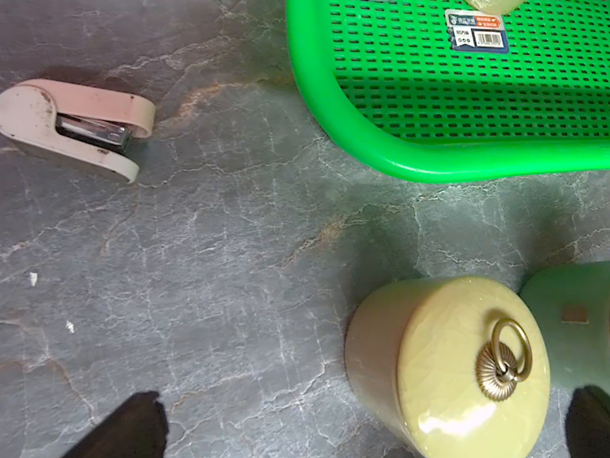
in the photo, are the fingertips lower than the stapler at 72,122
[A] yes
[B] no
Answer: [A] yes
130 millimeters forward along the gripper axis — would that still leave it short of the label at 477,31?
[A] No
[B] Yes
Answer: [B] Yes
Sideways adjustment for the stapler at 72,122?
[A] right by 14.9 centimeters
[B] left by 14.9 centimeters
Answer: [B] left by 14.9 centimeters
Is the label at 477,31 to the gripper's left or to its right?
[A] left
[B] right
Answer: [B] right
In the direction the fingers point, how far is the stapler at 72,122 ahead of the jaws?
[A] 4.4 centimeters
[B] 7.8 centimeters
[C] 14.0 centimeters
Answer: [C] 14.0 centimeters
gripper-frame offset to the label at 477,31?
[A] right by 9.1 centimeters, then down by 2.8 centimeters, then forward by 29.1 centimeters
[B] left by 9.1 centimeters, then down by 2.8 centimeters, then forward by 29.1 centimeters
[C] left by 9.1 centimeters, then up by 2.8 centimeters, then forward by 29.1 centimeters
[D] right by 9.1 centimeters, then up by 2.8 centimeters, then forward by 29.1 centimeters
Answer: [D] right by 9.1 centimeters, then up by 2.8 centimeters, then forward by 29.1 centimeters
